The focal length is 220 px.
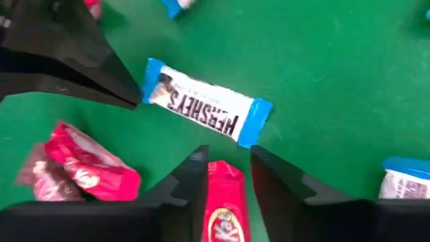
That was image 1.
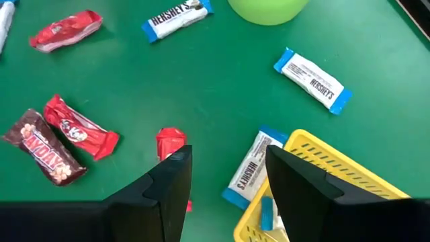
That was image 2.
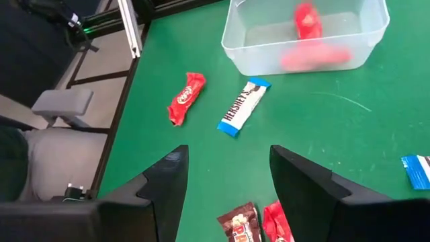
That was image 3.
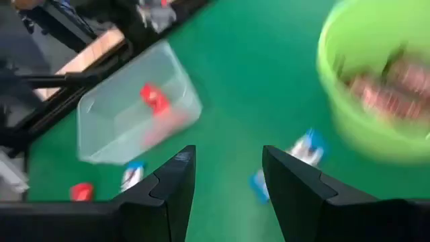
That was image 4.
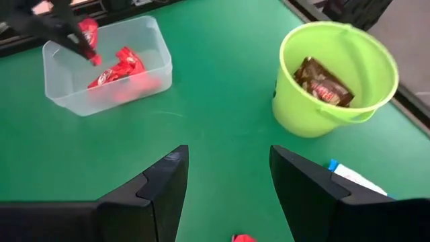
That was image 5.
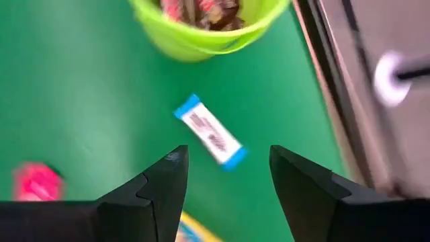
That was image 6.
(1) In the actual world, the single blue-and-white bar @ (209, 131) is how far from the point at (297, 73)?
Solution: 14.9 centimeters
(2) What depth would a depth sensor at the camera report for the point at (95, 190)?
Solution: 23.1 centimeters
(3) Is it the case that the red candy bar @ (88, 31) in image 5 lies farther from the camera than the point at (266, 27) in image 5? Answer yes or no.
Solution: no
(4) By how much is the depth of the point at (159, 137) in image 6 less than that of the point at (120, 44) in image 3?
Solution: 27.9 centimeters
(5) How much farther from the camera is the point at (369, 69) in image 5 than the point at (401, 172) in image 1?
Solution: 19.4 centimeters
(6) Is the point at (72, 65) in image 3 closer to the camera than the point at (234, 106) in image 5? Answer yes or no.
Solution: no
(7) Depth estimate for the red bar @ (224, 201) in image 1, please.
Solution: 13.6 centimeters
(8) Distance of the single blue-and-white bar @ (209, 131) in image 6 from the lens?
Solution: 25.3 centimeters
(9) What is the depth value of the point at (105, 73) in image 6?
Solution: 24.2 centimeters
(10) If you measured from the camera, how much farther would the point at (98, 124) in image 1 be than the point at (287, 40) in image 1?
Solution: 4.2 centimeters
